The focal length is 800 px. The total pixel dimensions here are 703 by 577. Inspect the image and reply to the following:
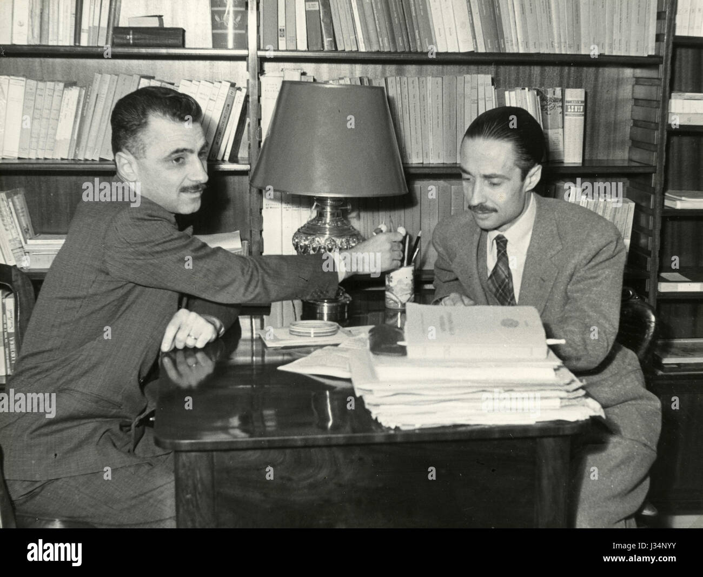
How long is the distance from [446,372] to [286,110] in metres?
1.07

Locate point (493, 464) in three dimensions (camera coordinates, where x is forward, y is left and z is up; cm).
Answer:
(128, -23, -28)

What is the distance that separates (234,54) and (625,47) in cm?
128

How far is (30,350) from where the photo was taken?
169cm

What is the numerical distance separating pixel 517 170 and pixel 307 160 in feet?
1.71

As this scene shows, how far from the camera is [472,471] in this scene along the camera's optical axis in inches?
50.3

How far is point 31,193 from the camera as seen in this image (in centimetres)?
281

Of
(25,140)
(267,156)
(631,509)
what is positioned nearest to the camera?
(631,509)

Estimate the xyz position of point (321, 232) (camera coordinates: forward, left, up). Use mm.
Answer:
(2094, 78, 147)

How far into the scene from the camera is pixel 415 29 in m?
2.57

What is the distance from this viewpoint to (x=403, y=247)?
2072mm

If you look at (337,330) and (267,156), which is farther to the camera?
(267,156)

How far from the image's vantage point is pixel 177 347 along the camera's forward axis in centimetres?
168

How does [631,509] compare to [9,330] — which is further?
[9,330]

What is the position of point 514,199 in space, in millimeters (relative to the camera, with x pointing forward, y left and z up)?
(1914, -388, 213)

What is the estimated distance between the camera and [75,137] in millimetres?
2568

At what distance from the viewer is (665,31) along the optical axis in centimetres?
260

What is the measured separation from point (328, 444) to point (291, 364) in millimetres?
365

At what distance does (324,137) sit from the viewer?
6.61ft

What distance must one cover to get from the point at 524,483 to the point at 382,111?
113 centimetres

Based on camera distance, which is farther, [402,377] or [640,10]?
[640,10]

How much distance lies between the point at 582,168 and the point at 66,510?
192 cm

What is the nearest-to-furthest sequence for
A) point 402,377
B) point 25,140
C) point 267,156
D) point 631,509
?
1. point 402,377
2. point 631,509
3. point 267,156
4. point 25,140
